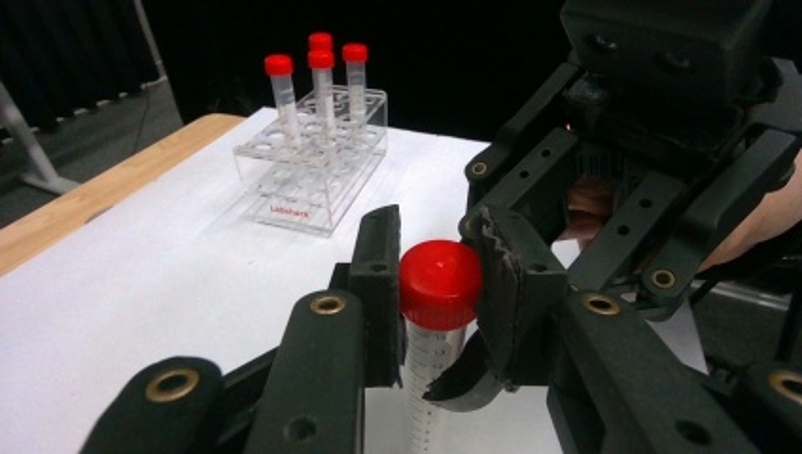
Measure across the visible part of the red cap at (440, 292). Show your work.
Physical size ≈ 2.1 cm
Edges: (440, 241), (440, 330)
Apparent size = 330 - 241 = 89 px
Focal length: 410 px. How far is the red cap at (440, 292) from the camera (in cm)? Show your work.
Depth = focal length · physical size / apparent size = 410 · 2.1 / 89 = 9.7 cm
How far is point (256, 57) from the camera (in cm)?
127.2
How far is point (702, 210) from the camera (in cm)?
10.3
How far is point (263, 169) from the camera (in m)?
0.444
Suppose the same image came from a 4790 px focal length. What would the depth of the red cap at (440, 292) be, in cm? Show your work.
Depth = focal length · physical size / apparent size = 4790 · 2.1 / 89 = 113.0 cm
